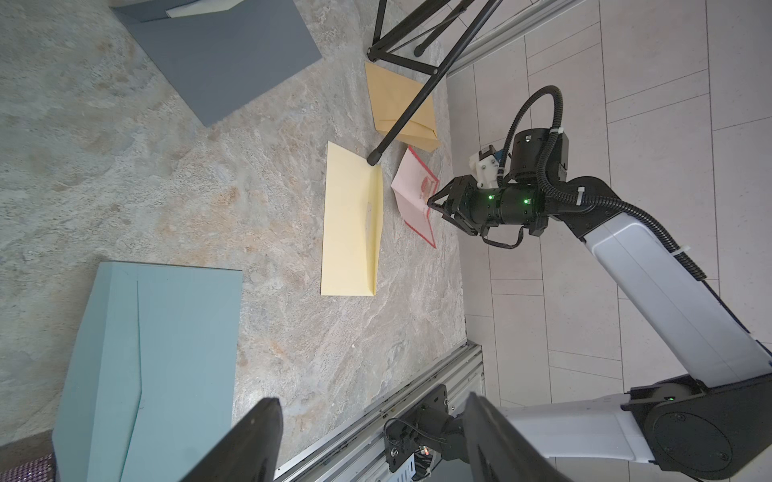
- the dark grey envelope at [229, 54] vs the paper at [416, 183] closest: The dark grey envelope.
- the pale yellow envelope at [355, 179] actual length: 21.6 cm.
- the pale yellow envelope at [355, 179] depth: 44.3 cm.
